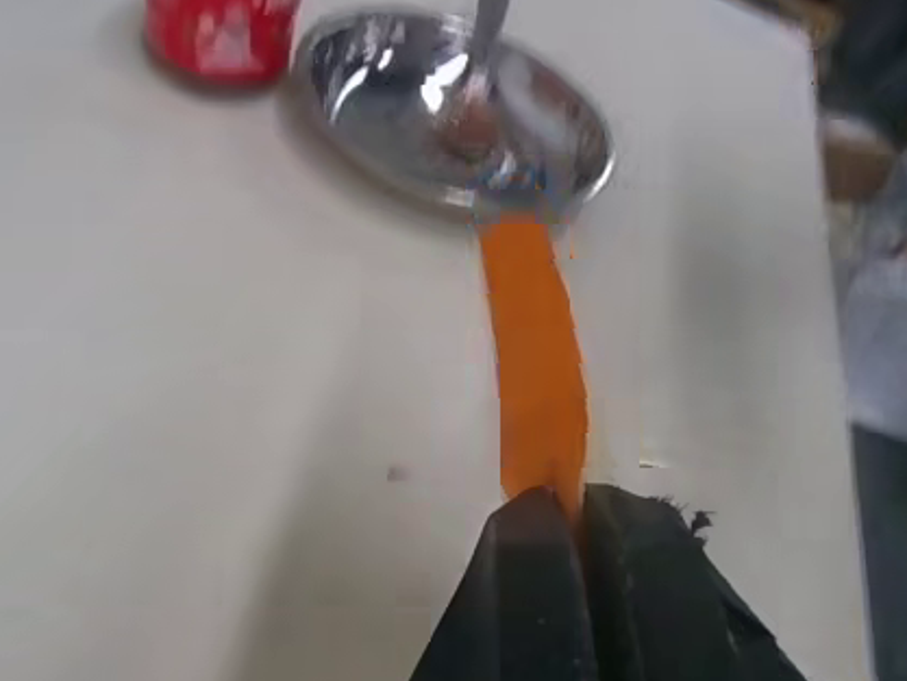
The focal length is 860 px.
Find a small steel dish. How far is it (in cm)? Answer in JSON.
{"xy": [377, 72], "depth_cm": 39.3}
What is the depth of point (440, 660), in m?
0.07
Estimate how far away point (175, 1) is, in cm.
32.7
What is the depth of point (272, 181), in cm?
33.7
